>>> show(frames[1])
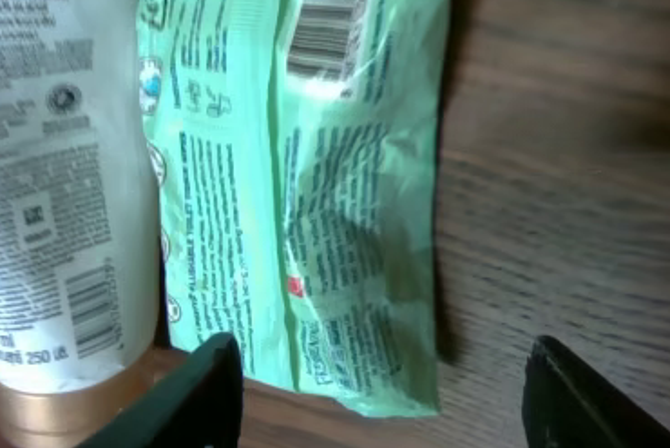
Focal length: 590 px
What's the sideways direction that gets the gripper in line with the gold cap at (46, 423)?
left
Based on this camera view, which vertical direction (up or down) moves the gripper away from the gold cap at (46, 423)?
up
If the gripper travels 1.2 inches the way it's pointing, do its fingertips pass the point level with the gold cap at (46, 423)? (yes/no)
no
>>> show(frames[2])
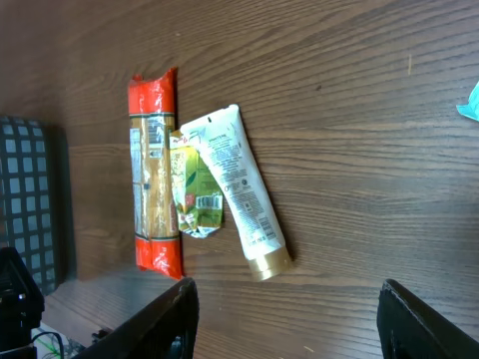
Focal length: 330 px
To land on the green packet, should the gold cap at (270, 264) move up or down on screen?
up
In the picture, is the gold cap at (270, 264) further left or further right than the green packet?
right
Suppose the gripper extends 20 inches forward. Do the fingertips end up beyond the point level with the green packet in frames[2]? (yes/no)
yes
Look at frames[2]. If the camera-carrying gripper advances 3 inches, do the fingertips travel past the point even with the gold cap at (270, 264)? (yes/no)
no
